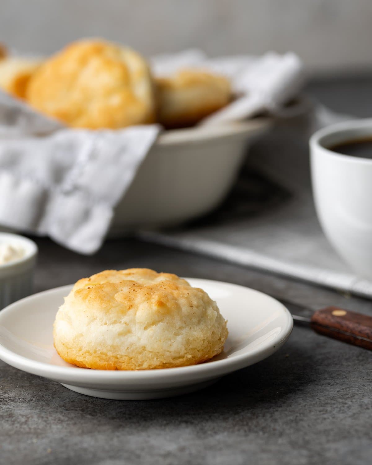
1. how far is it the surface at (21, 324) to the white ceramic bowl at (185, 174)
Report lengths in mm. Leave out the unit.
233
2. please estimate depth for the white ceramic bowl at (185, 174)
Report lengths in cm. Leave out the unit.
65
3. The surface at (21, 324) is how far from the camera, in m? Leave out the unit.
0.45
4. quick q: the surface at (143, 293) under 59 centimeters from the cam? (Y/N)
Y.
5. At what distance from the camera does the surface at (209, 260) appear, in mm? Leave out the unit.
625
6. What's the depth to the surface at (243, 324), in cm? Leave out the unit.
45
